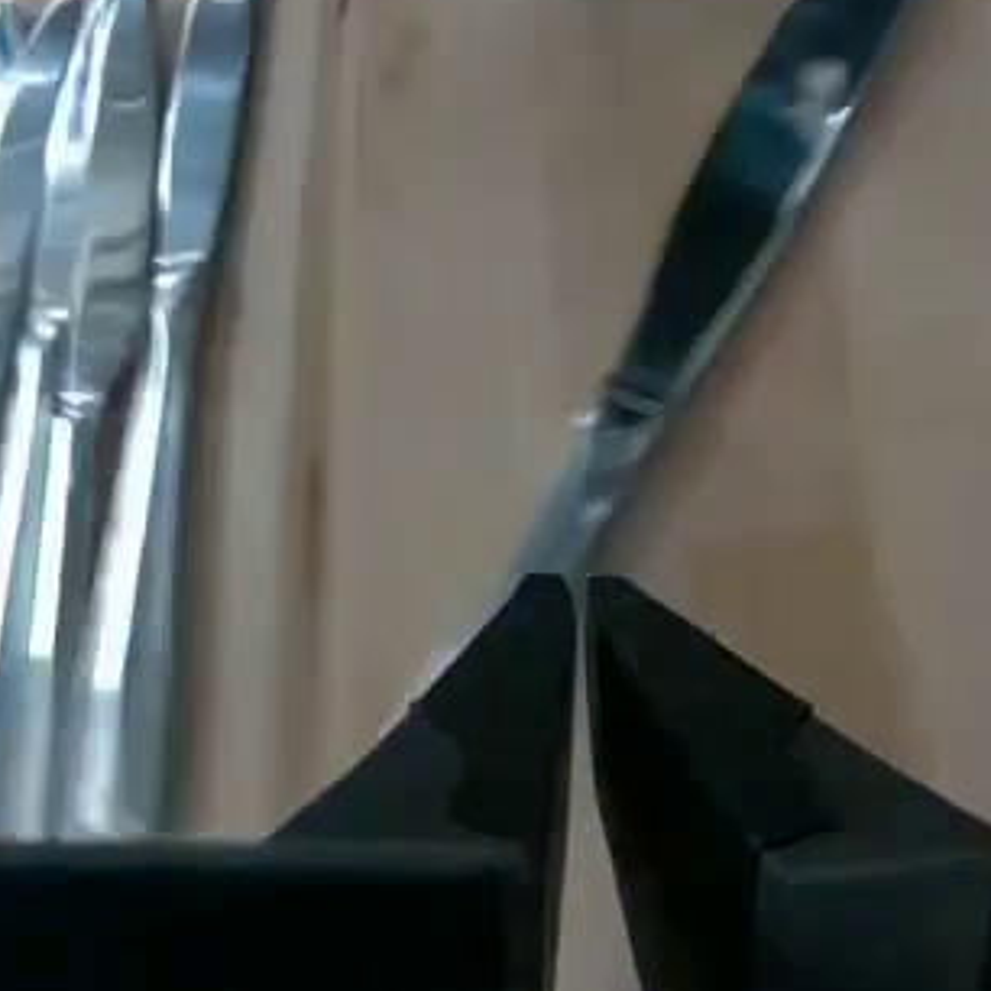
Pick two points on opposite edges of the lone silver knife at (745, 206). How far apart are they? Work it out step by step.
Real size ≈ 1.9 cm
Opposite edges: (693, 180), (794, 232)
Size in the image = √((794 − 693)² + (232 − 180)²) = 114 px
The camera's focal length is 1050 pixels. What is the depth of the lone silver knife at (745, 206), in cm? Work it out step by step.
Depth = focal length × real size / size in the image = 1050 × 1.9 / 114 = 17.5 cm
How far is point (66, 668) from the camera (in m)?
0.20
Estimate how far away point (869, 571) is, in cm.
14.6
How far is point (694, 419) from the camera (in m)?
0.16
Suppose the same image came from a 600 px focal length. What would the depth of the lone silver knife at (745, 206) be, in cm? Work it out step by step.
Depth = focal length × real size / size in the image = 600 × 1.9 / 114 = 10.0 cm
